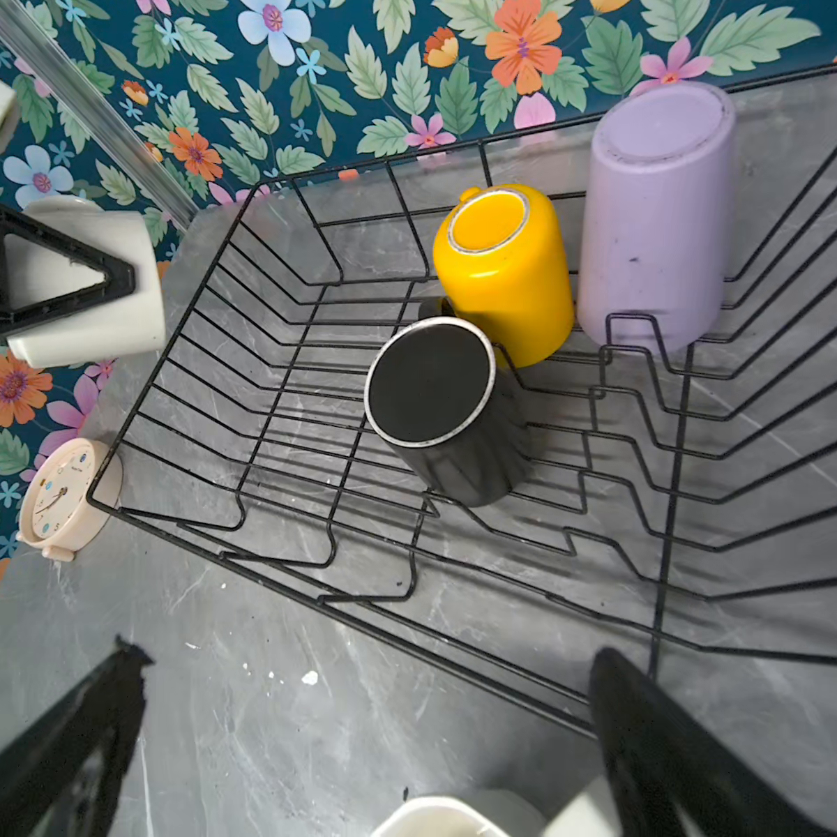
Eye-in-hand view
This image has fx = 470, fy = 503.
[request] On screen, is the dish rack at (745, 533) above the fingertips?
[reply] Yes.
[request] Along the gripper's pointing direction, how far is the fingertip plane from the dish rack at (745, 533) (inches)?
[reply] The dish rack at (745, 533): 5.7 inches.
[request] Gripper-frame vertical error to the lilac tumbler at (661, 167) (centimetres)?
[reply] You'd move 8.1 centimetres up.
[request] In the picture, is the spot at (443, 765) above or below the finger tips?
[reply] The spot at (443, 765) appears below the finger tips in the picture.
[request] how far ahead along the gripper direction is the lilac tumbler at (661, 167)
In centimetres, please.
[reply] Around 18.1 centimetres to go.
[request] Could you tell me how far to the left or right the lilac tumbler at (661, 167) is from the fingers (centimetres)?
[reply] Maybe 14.4 centimetres right.
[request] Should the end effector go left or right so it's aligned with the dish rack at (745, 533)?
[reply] Going by the photo, right.
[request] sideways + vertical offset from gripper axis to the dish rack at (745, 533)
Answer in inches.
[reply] You'd move 8.8 inches right and 3.8 inches down.
